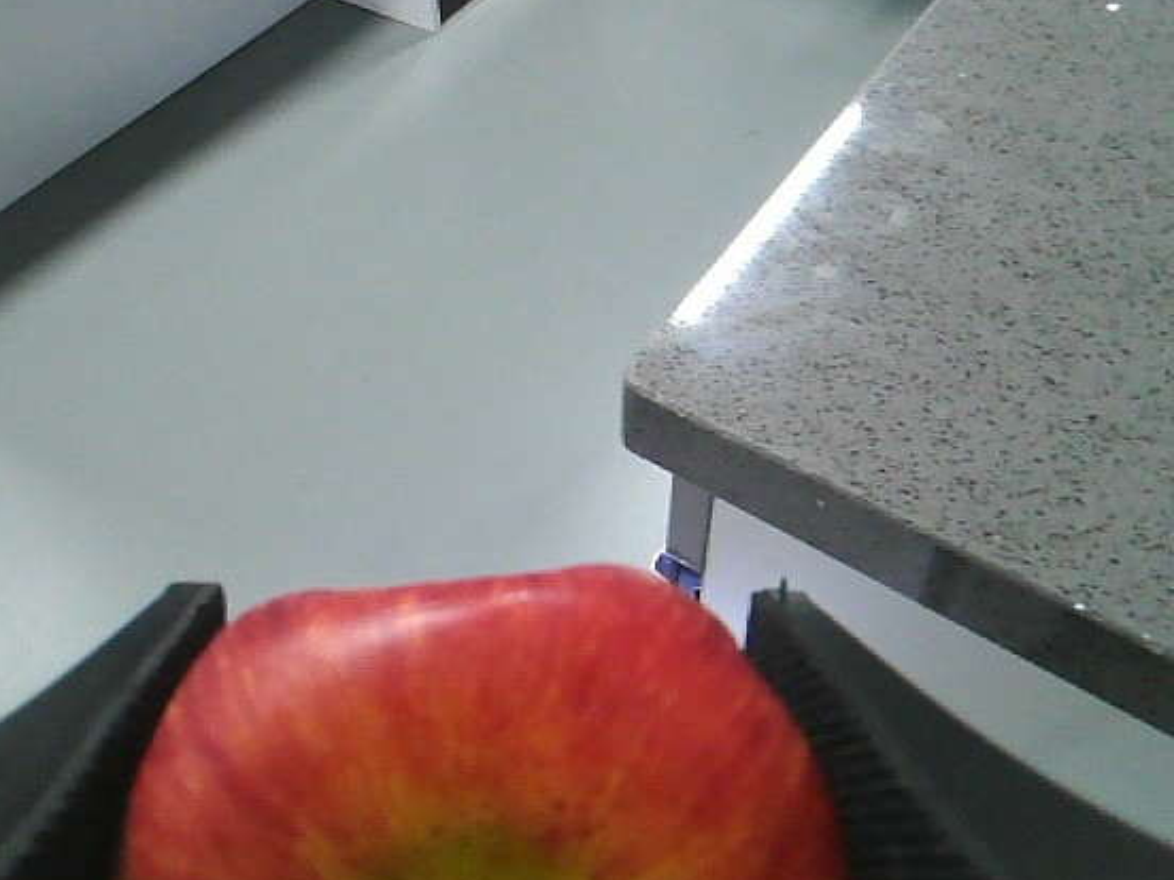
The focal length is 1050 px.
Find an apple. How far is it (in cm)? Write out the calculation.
Position in the image: (547, 757)
Endpoints: (147, 754), (811, 754)
Size in pixels = 811 - 147 = 664 px
Actual size: about 5.5 cm
Depth = focal length * actual size / size in pixels = 1050 * 5.5 / 664 = 8.7 cm
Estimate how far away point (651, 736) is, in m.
0.09
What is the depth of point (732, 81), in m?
1.91
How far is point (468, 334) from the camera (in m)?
1.56
